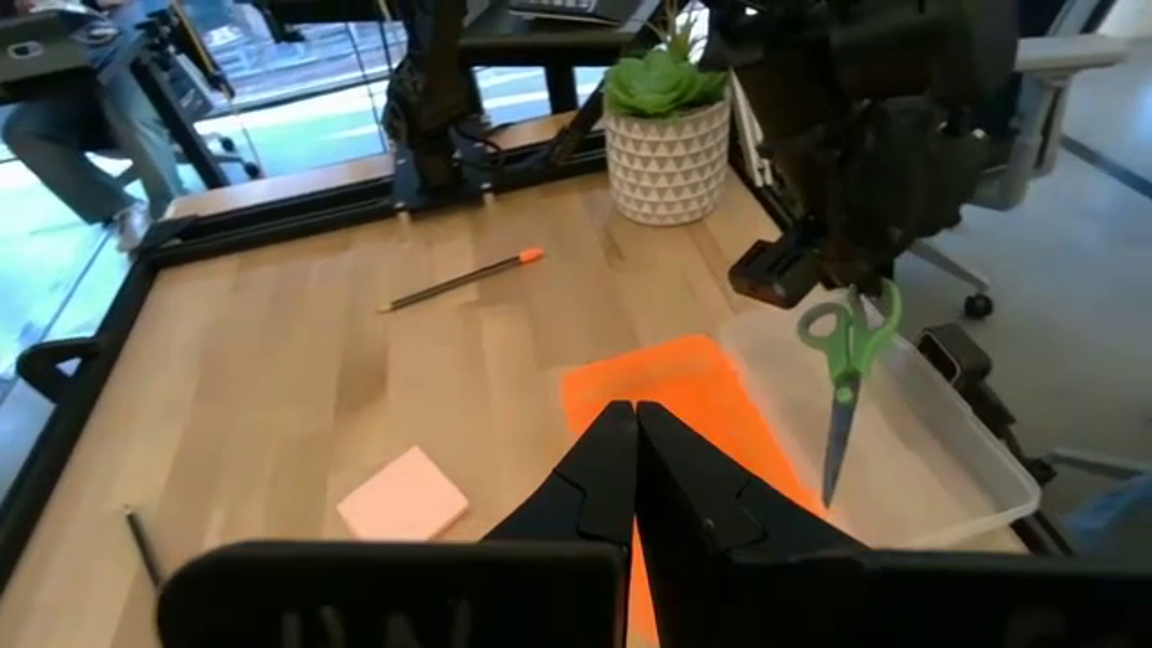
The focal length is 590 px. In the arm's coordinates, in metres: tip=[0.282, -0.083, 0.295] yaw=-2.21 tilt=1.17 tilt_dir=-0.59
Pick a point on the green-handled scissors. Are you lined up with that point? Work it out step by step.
Green-handled scissors: pixel (854, 342)
Going straight down, the gripper lands: below the picture
Gap right in the picture ~ 0.156 m
Gap up in the picture ~ 0.222 m
Picture right, in the arm's axes = (cos(yaw), sin(yaw)) = (cos(-2.21), sin(-2.21)) = (-0.597, -0.803)
Picture up, in the arm's axes = (-sin(yaw), cos(yaw)) = (0.803, -0.597)
Move = gap right * picture right + gap up * picture up = 0.156 * (-0.597, -0.803) + 0.222 * (0.803, -0.597) = (0.085, -0.258) m
Goal = tip + move = (0.282, -0.083) + (0.085, -0.258) = (0.367, -0.341) m
Length of the move = sqrt(0.085**2 + (-0.258)**2) = 0.272 m
Lined up (within 0.02 m)? 0.272 >= 0.02, so no
